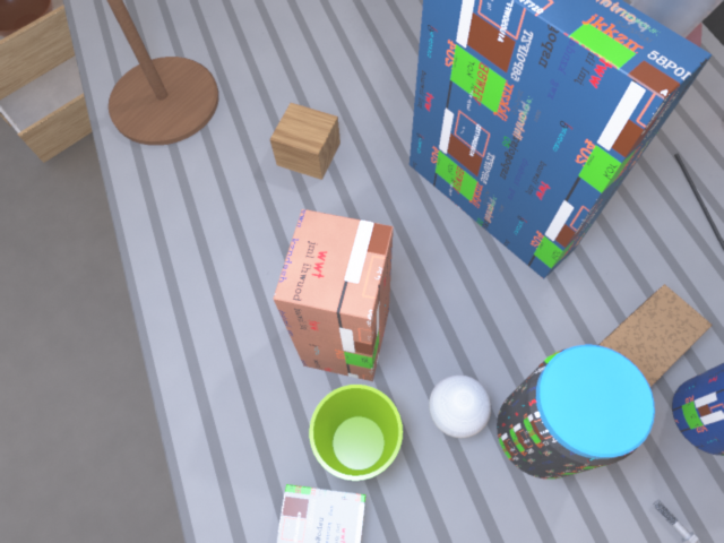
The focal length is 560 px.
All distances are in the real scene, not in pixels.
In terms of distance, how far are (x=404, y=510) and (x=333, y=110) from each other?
47.0 centimetres

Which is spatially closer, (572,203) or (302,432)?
(572,203)

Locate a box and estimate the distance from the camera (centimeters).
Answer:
(541, 111), 43.5 centimeters

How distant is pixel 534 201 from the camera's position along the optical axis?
1.704 feet

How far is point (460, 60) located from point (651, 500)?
425 mm

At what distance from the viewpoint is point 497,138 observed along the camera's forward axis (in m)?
0.50

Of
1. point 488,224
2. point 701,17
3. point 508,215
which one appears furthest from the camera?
point 488,224

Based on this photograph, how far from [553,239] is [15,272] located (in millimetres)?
1440

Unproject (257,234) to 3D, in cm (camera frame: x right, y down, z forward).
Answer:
(-11.8, -4.2, 63.0)

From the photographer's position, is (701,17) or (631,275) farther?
(631,275)

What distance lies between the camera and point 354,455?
52.4 cm

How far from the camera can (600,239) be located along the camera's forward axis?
616 millimetres

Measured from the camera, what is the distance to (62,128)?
1571mm

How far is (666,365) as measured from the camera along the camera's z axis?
52.0cm

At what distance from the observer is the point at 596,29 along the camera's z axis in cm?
37.2

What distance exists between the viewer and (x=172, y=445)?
53.6 cm

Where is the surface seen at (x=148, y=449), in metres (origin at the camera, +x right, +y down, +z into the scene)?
(-0.485, 0.406, 1.269)

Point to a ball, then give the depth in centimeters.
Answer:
(459, 406), 48.9 centimeters

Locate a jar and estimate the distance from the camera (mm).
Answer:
(576, 413), 392 mm

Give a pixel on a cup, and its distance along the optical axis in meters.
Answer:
(355, 432), 0.532 meters

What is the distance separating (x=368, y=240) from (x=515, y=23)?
0.614 ft
